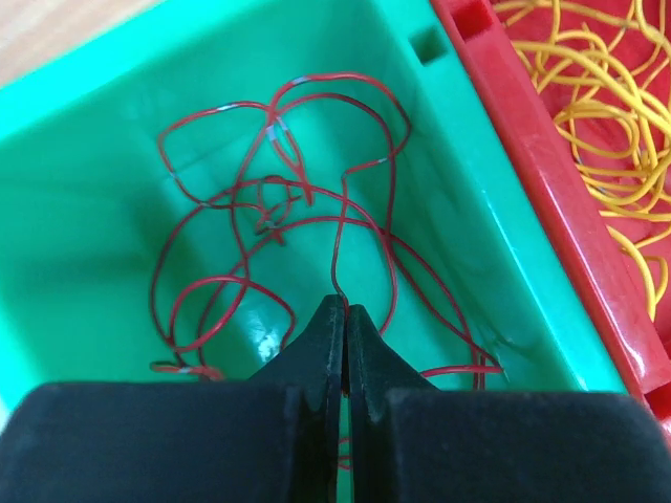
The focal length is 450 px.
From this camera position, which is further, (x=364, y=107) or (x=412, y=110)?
(x=364, y=107)

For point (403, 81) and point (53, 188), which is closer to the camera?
point (403, 81)

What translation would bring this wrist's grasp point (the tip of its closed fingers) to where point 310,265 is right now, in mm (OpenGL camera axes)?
(-13, 15, -22)

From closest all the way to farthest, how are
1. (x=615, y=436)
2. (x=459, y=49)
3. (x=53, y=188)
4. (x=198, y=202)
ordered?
(x=615, y=436), (x=459, y=49), (x=53, y=188), (x=198, y=202)

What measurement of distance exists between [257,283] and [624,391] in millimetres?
121

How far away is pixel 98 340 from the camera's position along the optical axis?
121 mm

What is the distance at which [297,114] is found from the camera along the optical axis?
0.166m

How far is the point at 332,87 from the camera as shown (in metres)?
0.152

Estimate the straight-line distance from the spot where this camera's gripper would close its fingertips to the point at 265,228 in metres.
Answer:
0.046

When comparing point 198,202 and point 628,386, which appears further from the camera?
point 198,202

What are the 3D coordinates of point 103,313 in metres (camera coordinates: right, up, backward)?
(-0.065, -0.017, -0.127)

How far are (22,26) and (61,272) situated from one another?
0.119 m

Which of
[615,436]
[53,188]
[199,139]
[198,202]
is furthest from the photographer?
[198,202]

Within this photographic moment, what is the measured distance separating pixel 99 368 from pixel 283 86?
9.4 centimetres

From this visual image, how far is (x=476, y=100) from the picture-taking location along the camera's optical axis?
0.093 meters

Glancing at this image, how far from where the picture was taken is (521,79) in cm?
9.1

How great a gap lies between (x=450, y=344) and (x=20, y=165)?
14.4cm

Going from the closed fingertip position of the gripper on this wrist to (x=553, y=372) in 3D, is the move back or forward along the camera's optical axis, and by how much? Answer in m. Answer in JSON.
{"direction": "back", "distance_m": 0.049}

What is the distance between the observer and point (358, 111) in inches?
6.26

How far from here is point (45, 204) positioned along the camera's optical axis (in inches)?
4.76

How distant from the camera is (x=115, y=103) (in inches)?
4.10

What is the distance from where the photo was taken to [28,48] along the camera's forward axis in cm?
17.7

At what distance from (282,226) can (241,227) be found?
0.015 meters

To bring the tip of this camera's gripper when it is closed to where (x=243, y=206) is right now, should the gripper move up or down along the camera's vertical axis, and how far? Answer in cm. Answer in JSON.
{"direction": "up", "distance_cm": 3.7}

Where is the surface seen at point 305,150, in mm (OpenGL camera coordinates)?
(-11, 37, -168)

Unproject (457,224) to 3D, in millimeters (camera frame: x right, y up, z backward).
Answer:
(31, 7, -115)
